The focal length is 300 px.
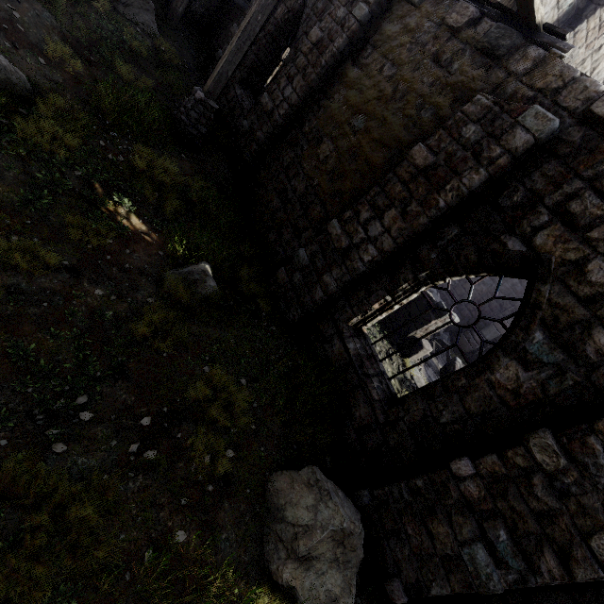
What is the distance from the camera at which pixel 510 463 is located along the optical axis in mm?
3678

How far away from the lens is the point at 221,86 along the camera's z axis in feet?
24.9

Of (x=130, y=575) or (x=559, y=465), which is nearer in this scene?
(x=130, y=575)

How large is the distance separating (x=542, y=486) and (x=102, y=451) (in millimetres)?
4902

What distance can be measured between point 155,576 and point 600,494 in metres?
4.42

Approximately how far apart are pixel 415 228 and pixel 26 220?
235 inches

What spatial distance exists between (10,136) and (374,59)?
710 cm

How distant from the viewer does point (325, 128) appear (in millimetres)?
7406

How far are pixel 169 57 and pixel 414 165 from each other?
30.9ft

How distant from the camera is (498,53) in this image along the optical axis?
4.98 metres

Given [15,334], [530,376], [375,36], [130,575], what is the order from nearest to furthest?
1. [130,575]
2. [15,334]
3. [530,376]
4. [375,36]

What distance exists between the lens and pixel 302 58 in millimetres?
7984

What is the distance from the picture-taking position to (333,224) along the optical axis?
20.4 feet

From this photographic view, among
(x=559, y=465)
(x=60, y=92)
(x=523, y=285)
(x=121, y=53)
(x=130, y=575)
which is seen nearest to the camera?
(x=130, y=575)

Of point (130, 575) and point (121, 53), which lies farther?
point (121, 53)

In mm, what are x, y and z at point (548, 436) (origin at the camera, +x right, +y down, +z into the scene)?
(2847, 1552, 3484)

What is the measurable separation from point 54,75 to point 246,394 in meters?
7.53

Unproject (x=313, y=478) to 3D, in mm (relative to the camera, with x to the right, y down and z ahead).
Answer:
(163, 2427, 4164)

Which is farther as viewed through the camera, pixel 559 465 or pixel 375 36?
pixel 375 36

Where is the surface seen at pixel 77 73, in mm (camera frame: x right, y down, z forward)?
(-4992, -5097, 6727)

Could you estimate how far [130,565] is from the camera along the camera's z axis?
9.14 ft

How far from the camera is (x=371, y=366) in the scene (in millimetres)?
5633

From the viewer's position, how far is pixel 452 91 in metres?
5.44
